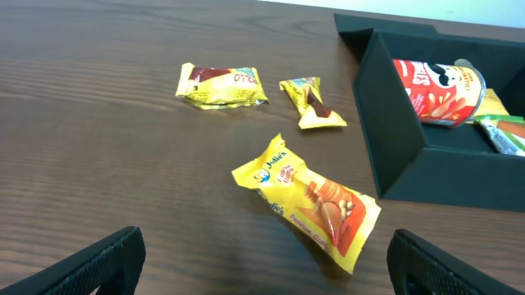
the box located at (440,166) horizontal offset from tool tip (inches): right: 5
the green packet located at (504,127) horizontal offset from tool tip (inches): right: 11
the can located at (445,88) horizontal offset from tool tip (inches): right: 7
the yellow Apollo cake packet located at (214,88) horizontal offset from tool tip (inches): left: 2
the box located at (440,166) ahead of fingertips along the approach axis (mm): 110
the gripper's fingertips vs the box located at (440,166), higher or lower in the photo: lower
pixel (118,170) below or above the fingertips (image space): above
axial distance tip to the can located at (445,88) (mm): 200
